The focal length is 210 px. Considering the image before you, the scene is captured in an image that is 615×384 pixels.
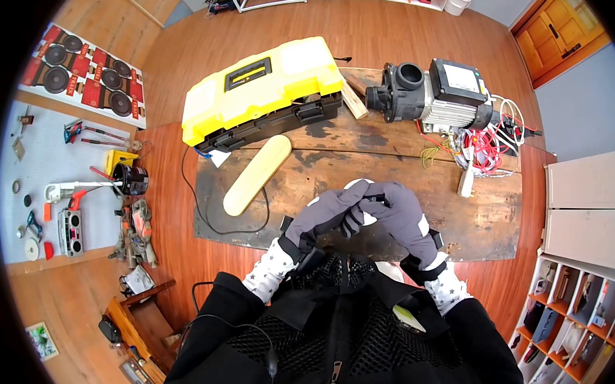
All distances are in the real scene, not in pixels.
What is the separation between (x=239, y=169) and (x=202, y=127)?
8.79 inches

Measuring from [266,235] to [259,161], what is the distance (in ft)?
0.728

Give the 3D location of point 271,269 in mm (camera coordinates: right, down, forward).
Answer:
(-65, 136, 360)

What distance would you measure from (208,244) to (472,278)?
2102 mm

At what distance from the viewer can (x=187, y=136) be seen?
45.5 centimetres

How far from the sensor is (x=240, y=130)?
502mm

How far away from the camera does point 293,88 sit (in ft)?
1.312

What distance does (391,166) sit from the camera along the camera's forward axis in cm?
57.7

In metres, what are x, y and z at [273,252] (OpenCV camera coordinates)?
(-0.063, 0.108, 0.374)

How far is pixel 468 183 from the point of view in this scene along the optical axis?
489 mm

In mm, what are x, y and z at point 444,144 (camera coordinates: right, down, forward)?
(411, -149, 539)

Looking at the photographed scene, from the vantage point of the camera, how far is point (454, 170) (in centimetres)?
54.3

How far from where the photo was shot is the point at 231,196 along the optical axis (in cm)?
64.0

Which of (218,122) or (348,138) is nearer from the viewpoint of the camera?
(218,122)

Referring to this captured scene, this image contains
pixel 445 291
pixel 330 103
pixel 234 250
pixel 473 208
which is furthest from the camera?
pixel 234 250

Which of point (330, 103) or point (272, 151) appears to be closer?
point (330, 103)

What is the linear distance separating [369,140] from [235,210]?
17.75 inches

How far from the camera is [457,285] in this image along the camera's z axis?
29.9cm

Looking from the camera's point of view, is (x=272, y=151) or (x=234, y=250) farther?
(x=234, y=250)

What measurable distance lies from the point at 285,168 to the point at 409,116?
37.0 cm

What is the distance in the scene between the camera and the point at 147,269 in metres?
1.610

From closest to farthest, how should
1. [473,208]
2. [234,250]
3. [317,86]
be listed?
[317,86], [473,208], [234,250]

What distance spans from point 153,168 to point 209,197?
1571 millimetres
